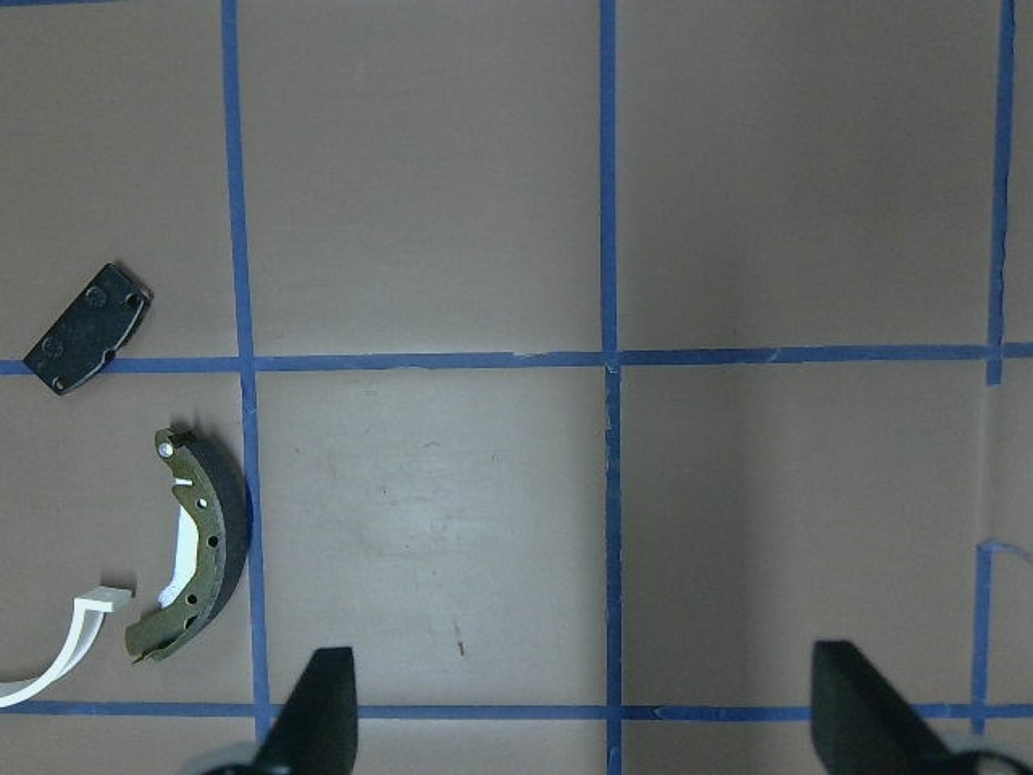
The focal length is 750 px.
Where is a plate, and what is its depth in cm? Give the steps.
Position in the image: (91, 330)
Endpoints: (44, 384), (138, 277)
Size in pixels = sqrt((138 - 44)^2 + (384 - 277)^2) = 142 px
Physical size: about 9.2 cm
Depth = focal length * physical size / size in pixels = 750 * 9.2 / 142 = 48.6 cm
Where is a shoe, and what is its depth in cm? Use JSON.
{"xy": [204, 541], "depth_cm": 48.0}
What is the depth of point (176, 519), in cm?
50.3
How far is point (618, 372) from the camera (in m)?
0.48
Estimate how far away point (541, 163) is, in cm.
47.4
